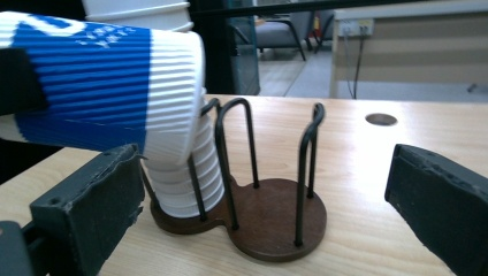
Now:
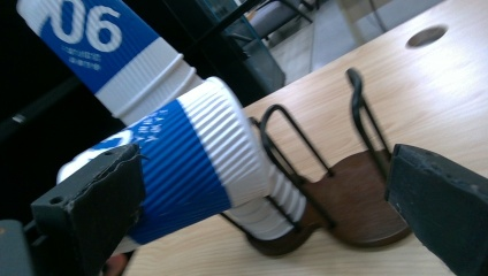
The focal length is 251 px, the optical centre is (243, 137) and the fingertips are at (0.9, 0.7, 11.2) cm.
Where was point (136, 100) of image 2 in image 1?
[119, 15]
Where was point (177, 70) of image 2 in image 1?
[175, 14]
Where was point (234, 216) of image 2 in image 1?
[150, 178]
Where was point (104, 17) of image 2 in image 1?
out of view
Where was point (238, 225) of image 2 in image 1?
[151, 190]
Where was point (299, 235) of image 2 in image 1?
[202, 224]
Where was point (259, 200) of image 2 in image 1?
[184, 175]
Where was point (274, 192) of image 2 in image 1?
[202, 174]
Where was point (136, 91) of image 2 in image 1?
[125, 8]
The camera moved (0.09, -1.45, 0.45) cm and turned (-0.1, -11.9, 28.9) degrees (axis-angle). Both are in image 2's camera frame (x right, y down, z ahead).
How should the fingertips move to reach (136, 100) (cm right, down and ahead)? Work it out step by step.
In image 1: (119, 15)
Lens distortion: small
Without the rotation = (119, 15) rotated by (0.1, 11.9, -28.9) degrees = (138, 82)
Shift in y = 82 − 100 = -18 px
Pixels from centre = 82 − 137 = -55 px
Depth = (focal length × move down − pixels from centre × move ahead) / shift = (251 × (-1.45) − (-55) × 0.45) / (-18) = (-363.95 − (-24.75)) / (-18) = -339.2 / (-18) = 18.8 cm
Right of the camera = (x − centre x) × depth / focal length = (136 − 243) × 18.8 / 251 = -8.0 cm
Down from the camera = (y − centre y) × depth / focal length = (100 − 137) × 18.8 / 251 = -2.8 cm
From the fingertips = (right, down, depth) − fingertips = (-8.0, -2.8, 18.8) − (0.9, 0.7, 11.2) = (-8.9, -3.5, 7.6) cm
If I closed now, would that point be between the fingertips? no
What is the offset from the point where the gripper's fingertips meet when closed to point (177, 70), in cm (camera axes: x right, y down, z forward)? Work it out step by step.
In image 1: (175, 14)
Lens distortion: small
Without the rotation = (175, 14) rotated by (0.1, 11.9, -28.9) degrees = (179, 53)
Shift in y = 53 − 70 = -17 px
Pixels from centre = 53 − 137 = -84 px
Depth = (focal length × move down − pixels from centre × move ahead) / shift = (251 × (-1.45) − (-84) × 0.45) / (-17) = (-363.95 − (-37.8)) / (-17) = -326.15 / (-17) = 19.2 cm
Right of the camera = (x − centre x) × depth / focal length = (177 − 243) × 19.2 / 251 = -5.0 cm
Down from the camera = (y − centre y) × depth / focal length = (70 − 137) × 19.2 / 251 = -5.1 cm
From the fingertips = (right, down, depth) − fingertips = (-5.0, -5.1, 19.2) − (0.9, 0.7, 11.2) = (-5.9, -5.8, 8.0) cm
If I closed now, would that point be between the fingertips? no
